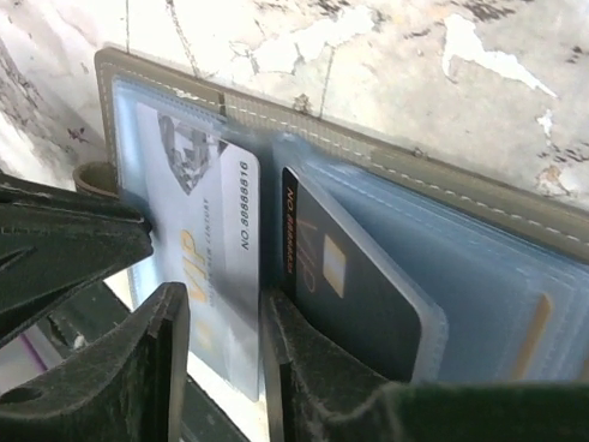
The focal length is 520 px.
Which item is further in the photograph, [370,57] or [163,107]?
[163,107]

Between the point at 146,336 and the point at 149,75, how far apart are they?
0.274ft

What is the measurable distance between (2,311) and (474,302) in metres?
0.144

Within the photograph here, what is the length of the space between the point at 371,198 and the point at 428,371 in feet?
0.117

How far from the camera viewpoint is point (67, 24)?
166 mm

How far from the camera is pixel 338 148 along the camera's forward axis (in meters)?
0.116

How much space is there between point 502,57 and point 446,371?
6.1 cm

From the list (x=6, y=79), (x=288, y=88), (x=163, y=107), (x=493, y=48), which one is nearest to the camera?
(x=493, y=48)

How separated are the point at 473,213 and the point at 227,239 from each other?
69 mm

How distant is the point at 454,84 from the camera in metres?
0.095

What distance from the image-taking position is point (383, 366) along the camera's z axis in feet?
0.362

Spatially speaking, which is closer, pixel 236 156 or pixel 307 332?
pixel 307 332

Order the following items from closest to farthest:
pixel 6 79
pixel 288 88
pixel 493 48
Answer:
pixel 493 48 < pixel 288 88 < pixel 6 79

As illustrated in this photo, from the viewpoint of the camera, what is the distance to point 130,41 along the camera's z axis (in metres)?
0.149

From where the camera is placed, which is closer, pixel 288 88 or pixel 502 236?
pixel 502 236

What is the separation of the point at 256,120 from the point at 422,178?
0.148ft

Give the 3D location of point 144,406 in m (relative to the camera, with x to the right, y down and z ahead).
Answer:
(-0.025, 0.031, 0.085)

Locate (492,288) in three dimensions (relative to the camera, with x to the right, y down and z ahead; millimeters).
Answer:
(35, 12, 96)

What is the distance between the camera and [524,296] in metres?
0.093

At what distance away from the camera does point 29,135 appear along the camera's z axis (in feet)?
0.744

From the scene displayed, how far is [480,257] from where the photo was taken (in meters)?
0.095

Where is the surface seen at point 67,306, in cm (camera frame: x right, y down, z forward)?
(-13.2, 5.0, 28.9)

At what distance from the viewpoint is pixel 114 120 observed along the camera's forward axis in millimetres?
159
